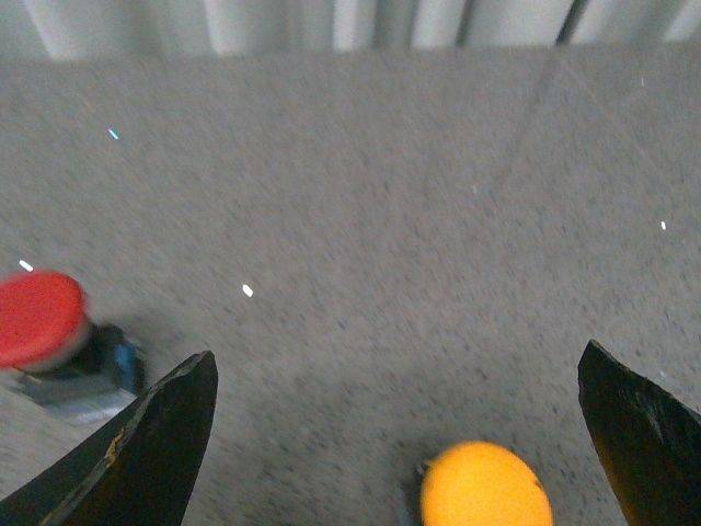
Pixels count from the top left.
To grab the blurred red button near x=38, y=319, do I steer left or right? left
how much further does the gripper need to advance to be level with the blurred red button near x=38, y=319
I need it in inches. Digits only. 1.6
